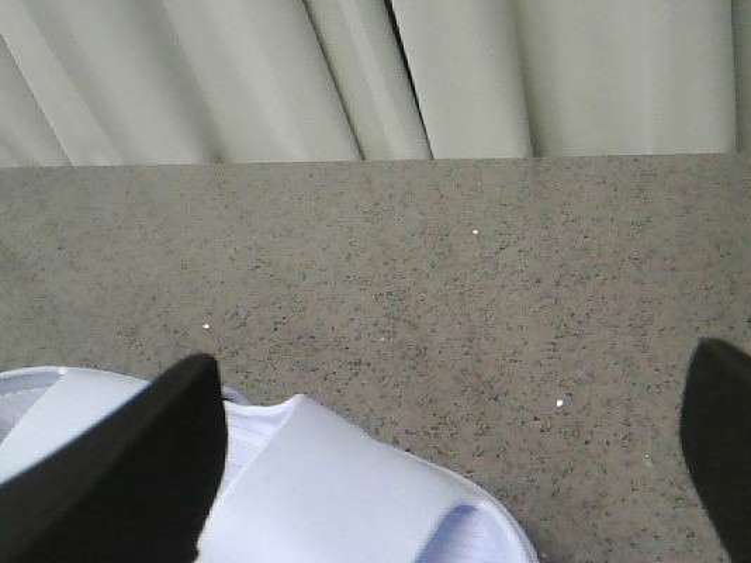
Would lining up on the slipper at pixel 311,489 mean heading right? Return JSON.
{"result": false}
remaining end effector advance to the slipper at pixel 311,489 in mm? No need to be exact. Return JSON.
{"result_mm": 112}
